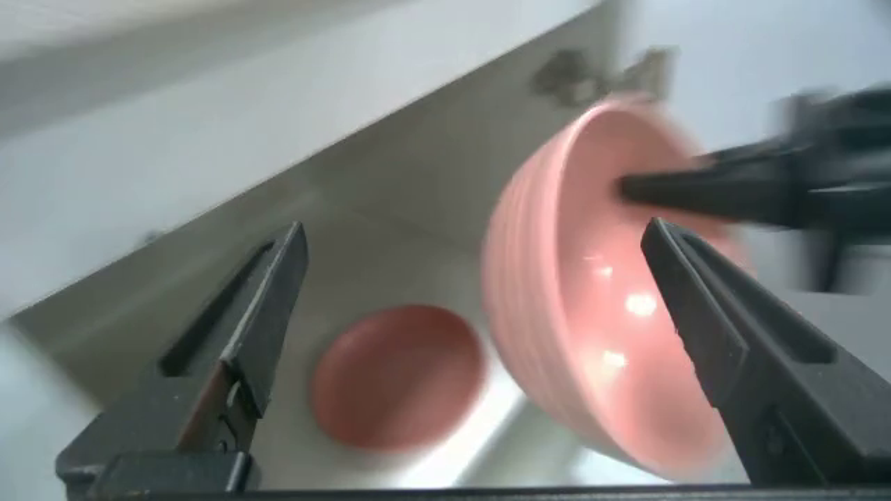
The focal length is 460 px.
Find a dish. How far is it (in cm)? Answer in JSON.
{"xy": [397, 376], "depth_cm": 44.4}
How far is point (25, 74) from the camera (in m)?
0.096
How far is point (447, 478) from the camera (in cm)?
38.2
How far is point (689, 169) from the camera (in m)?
0.190
